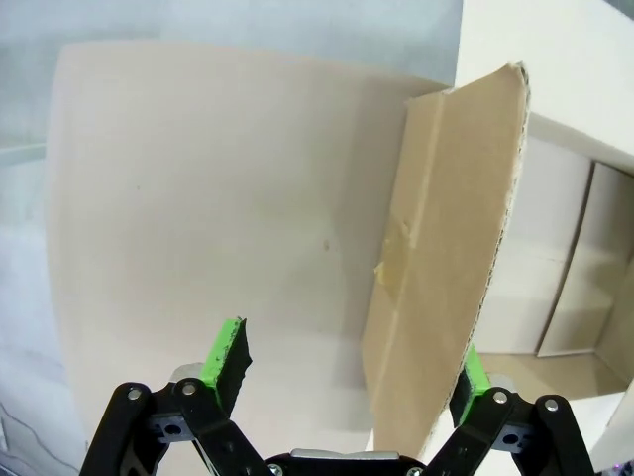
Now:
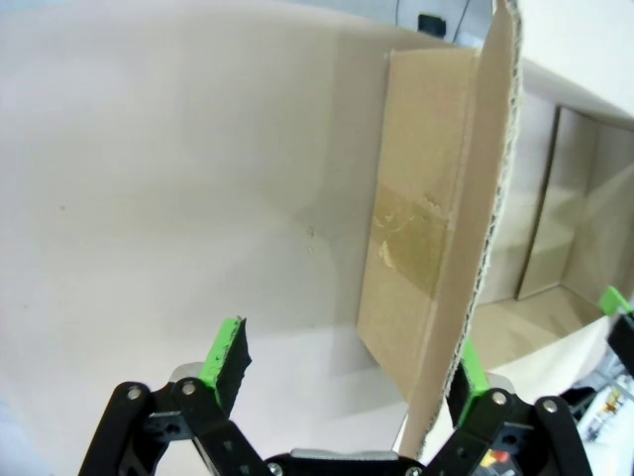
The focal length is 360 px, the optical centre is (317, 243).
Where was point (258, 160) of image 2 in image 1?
[288, 177]
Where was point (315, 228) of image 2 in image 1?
[330, 242]
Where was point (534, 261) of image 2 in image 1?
[558, 319]
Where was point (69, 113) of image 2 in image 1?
[154, 120]
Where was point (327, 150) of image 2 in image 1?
[347, 177]
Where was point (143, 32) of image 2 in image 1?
[212, 68]
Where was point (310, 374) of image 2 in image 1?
[313, 377]
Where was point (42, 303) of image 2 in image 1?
[107, 256]
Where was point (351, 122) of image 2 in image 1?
[369, 156]
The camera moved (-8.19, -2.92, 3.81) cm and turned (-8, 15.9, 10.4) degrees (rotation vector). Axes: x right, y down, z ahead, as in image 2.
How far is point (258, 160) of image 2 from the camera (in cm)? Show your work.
Same point in image 1: (288, 177)
Lens distortion: small
Corrected for the turn = (288, 177) rotated by (8, -15.9, -10.4) degrees = (162, 133)
Disparity in x = 162 - 258 = -96 px
Pixels from centre = 162 - 317 = -155 px
Depth = (focal length × move right - pixels from centre × move ahead) / disparity = (360 × (-8.19) - (-155) × 3.81) / (-96) = (-2948.4 - (-590.55)) / (-96) = -2357.85 / (-96) = 24.6 cm
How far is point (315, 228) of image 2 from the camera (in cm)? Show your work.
Same point in image 1: (330, 242)
Lens distortion: small
Corrected for the turn = (330, 242) rotated by (8, -15.9, -10.4) degrees = (223, 197)
Disparity in x = 223 - 315 = -92 px
Pixels from centre = 223 - 317 = -94 px
Depth = (focal length × move right - pixels from centre × move ahead) / disparity = (360 × (-8.19) - (-94) × 3.81) / (-92) = (-2948.4 - (-358.14)) / (-92) = -2590.26 / (-92) = 28.2 cm
